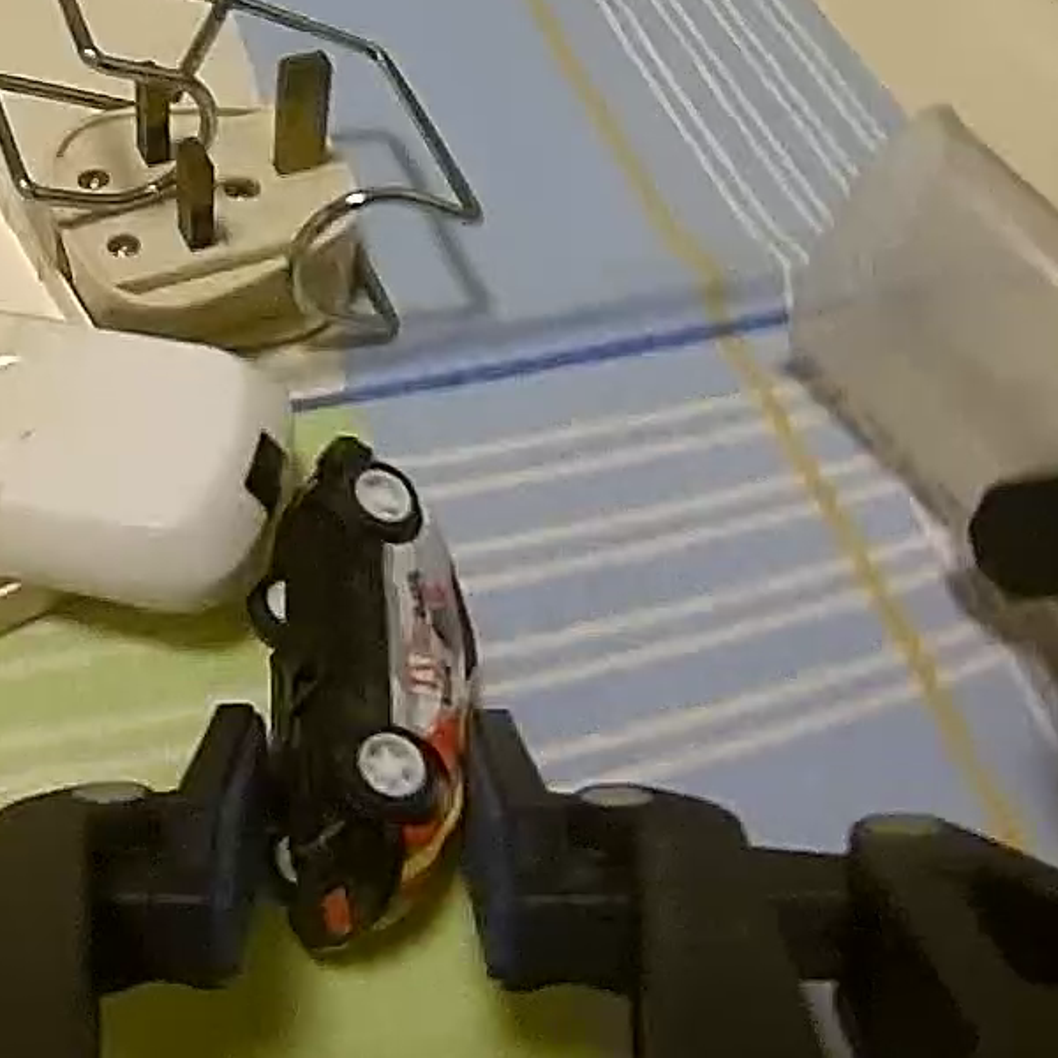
measured depth of the toy car ... 14.7 cm
width across the toy car ... 2.4 cm
